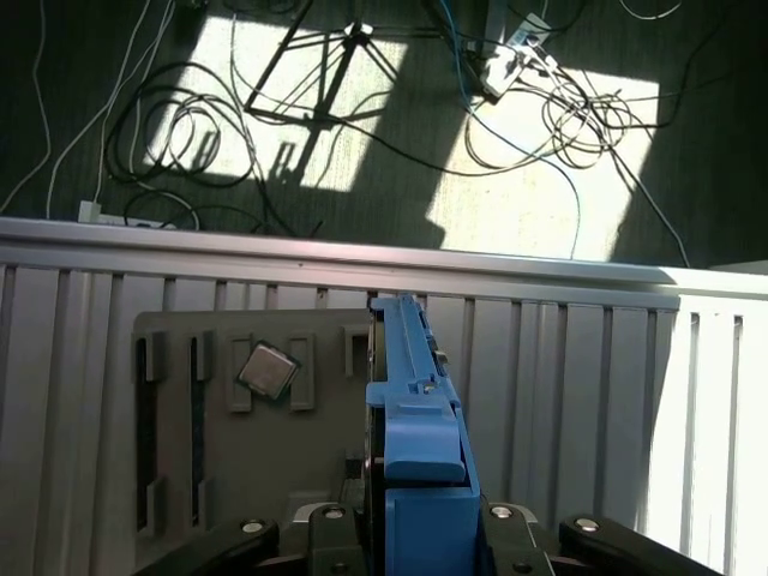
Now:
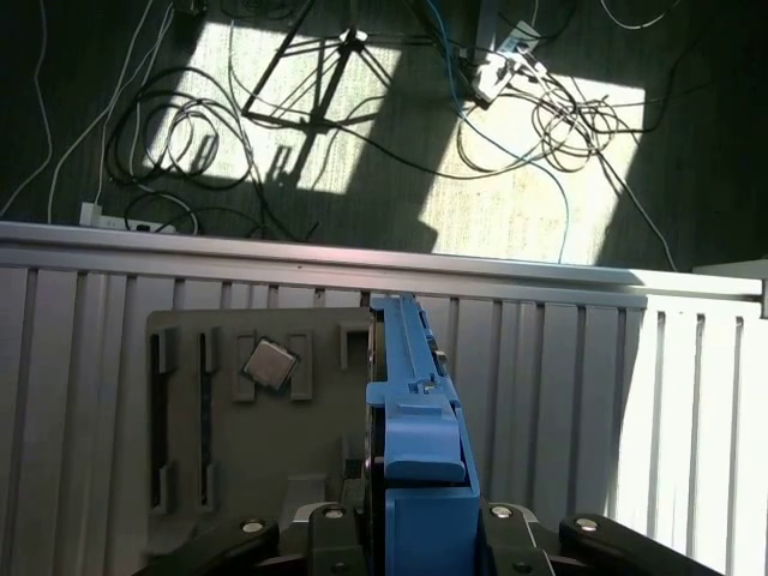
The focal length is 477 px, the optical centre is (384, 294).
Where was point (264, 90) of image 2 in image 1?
[267, 85]
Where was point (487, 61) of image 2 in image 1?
[496, 54]
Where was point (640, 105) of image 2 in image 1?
[654, 99]
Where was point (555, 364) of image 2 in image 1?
[579, 370]
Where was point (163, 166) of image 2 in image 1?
[164, 163]
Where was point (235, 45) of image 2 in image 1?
[237, 39]
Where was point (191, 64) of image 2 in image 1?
[192, 59]
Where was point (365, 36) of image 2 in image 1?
[370, 29]
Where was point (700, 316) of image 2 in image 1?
[737, 318]
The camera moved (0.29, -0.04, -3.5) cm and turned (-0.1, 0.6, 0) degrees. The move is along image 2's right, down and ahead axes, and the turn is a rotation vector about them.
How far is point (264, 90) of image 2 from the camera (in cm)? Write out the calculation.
Match in image 1: (267, 85)
Lens distortion: small
With the camera's turn undone = (267, 85) rotated by (0.1, -0.6, 0) degrees = (262, 83)
Shift in y = 83 - 90 = -7 px, too small to triangulate
Depth by eye ≈ 123.8 cm
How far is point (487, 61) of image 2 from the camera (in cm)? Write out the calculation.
Match in image 1: (496, 54)
Lens distortion: small
With the camera's turn undone = (496, 54) rotated by (0.1, -0.6, 0) degrees = (491, 54)
Shift in y = 54 - 61 = -7 px, too small to triangulate
Depth by eye ≈ 126.0 cm
